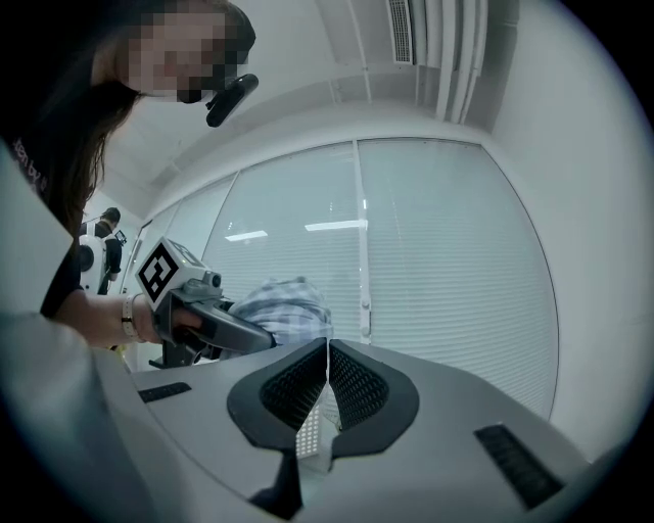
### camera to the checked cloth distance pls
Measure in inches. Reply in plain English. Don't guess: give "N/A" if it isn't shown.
The distance from the camera to the checked cloth comes out to 6.4 in.

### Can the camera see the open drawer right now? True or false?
false

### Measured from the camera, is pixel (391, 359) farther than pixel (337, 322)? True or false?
false

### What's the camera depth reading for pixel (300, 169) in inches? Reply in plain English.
The estimated depth of pixel (300, 169) from the camera is 40.1 in.

